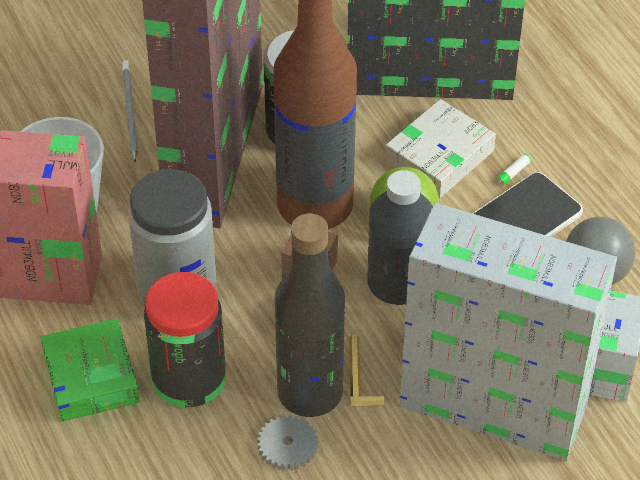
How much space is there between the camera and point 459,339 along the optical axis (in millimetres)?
1534

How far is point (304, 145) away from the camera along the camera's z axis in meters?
1.681

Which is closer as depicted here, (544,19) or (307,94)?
(307,94)

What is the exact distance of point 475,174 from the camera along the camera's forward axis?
182.2 centimetres

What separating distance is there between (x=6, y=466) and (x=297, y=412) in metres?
0.262

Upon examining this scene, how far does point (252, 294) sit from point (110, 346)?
0.153m

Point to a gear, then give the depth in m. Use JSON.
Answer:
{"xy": [291, 452], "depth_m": 1.604}

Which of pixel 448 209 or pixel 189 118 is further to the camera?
pixel 189 118

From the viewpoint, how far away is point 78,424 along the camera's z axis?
5.354 feet

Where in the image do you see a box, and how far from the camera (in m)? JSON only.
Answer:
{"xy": [90, 369], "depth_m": 1.636}

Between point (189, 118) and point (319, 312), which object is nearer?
point (319, 312)

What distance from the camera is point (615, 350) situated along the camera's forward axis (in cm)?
159.6

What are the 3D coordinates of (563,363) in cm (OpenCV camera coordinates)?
(20.1, 10.2, 150.4)

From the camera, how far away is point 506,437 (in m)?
1.615

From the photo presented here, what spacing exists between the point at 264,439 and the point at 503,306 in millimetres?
270

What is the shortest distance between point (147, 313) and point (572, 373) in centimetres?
36.6

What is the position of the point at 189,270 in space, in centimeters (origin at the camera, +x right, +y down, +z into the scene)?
(-11.9, 2.8, 165.2)

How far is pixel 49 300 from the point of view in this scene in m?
1.717

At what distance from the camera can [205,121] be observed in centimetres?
166.0
